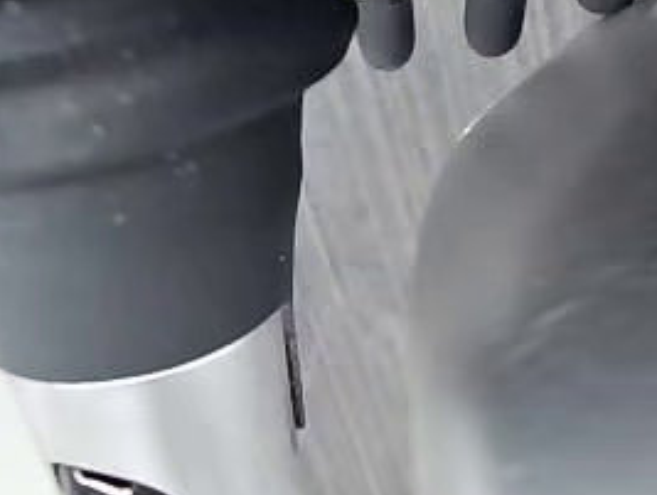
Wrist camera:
[request] Report the depth value at pixel column 648, row 38. A rough figure will do. Tell me briefly.
[reply] That's 0.11 m.
[request] how far away is pixel column 451, row 348 from the camera in this shot
A rough figure will do. Tell me briefly.
[reply] Looks like 0.10 m.
[request] Depth ordering question: pixel column 116, row 368 in front of pixel column 591, row 235 relative to the camera? Write 1 for yes and 0 for no.
[reply] 1
